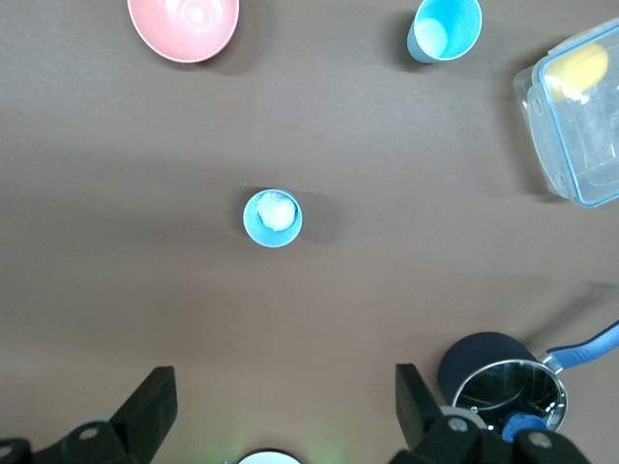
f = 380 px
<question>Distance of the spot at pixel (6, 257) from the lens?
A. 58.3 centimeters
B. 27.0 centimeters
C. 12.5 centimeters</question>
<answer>A</answer>
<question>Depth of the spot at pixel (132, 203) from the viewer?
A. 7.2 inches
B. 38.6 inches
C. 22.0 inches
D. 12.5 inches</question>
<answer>C</answer>
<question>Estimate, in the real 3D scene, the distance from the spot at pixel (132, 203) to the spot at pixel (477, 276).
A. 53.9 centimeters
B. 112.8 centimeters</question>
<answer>A</answer>
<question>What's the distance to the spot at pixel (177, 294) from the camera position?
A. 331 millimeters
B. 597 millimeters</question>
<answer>B</answer>
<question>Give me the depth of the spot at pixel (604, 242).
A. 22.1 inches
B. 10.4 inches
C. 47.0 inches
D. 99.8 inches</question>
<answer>A</answer>
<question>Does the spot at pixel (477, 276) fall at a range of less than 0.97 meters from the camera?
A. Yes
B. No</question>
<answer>A</answer>
